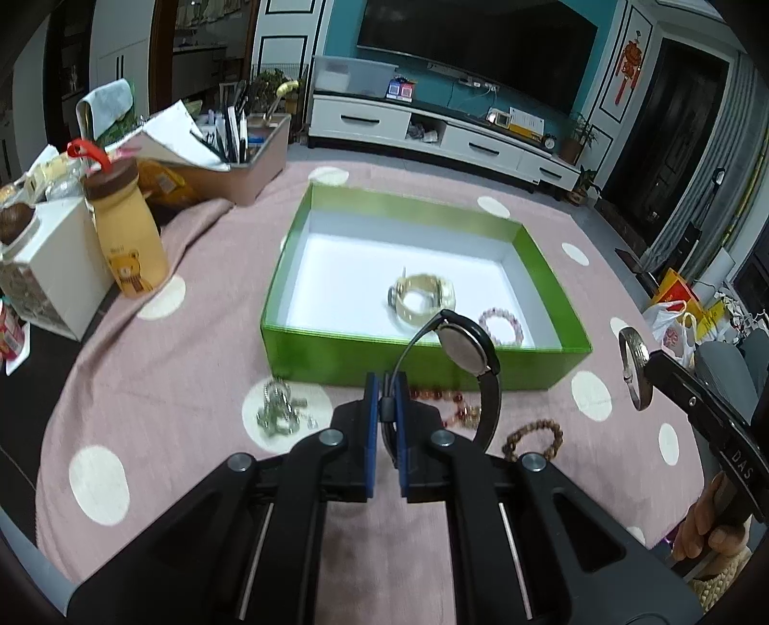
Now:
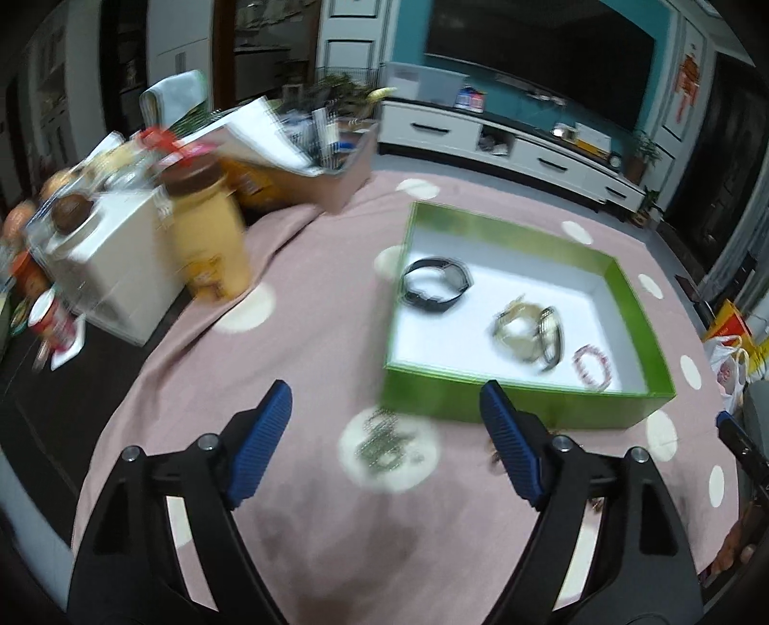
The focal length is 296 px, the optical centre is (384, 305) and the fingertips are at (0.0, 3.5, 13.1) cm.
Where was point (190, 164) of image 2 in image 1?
[110, 169]
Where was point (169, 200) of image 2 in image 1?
[91, 204]
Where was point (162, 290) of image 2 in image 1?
[93, 288]
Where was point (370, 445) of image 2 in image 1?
[268, 411]
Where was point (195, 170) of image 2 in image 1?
[111, 175]
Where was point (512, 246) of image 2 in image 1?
[415, 220]
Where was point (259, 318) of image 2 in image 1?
[175, 304]
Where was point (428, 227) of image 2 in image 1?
[326, 206]
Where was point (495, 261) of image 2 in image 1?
[399, 235]
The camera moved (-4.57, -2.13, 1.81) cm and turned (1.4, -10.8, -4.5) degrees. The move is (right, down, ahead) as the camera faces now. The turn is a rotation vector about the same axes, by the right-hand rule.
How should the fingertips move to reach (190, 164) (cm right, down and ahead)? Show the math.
Match in image 1: (110, 169)
Lens distortion: too large to triangulate
Depth ≈ 18.5 cm
Right of the camera ≈ -16.1 cm
Down from the camera ≈ -11.6 cm
From the fingertips = (right, down, depth) - fingertips = (-16.1, -11.6, 18.5) - (0.0, 3.5, 13.1) = (-16.1, -15.1, 5.4) cm
If I closed now, would that point be between the fingertips? no
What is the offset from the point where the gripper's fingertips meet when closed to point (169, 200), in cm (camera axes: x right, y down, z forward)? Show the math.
Match in image 1: (91, 204)
Lens distortion: too large to triangulate
Depth ≈ 18.3 cm
Right of the camera ≈ -17.5 cm
Down from the camera ≈ -8.5 cm
From the fingertips = (right, down, depth) - fingertips = (-17.5, -8.5, 18.3) - (0.0, 3.5, 13.1) = (-17.5, -12.0, 5.2) cm
If I closed now, would that point be between the fingertips? no
